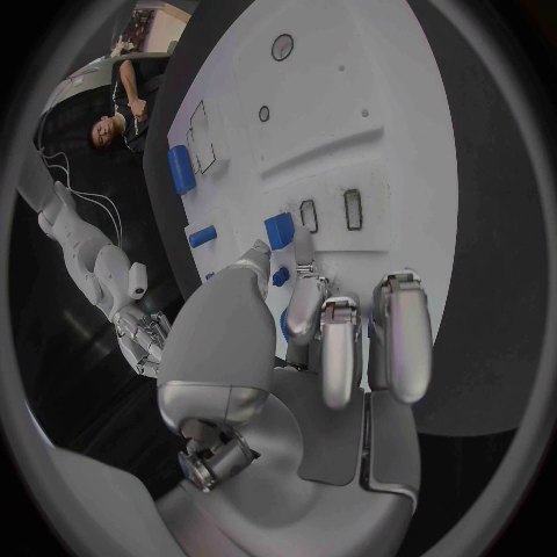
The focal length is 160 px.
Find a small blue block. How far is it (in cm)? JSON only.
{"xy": [279, 228], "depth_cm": 11.9}
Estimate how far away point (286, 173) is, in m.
0.13
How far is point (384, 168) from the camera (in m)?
0.08
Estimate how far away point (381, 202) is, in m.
0.09
